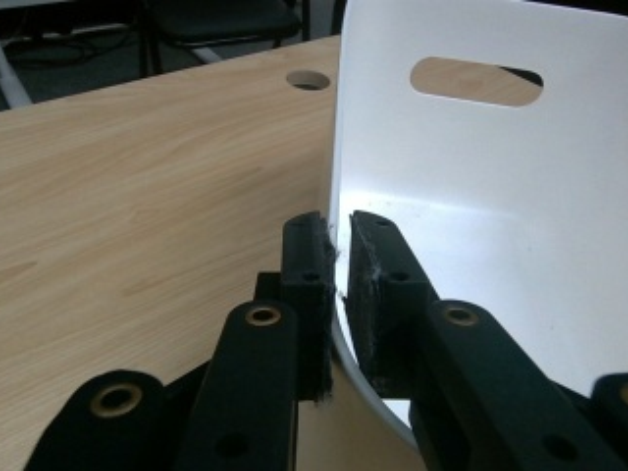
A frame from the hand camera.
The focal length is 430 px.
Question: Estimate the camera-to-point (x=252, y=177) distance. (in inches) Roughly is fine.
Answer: approx. 13 inches

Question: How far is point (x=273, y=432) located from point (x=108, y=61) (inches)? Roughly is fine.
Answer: approx. 79 inches

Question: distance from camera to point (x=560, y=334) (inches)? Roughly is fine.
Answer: approx. 10 inches

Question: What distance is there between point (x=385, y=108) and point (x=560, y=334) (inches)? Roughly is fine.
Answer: approx. 7 inches

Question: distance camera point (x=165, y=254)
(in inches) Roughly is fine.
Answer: approx. 11 inches

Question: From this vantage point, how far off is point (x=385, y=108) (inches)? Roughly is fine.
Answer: approx. 11 inches

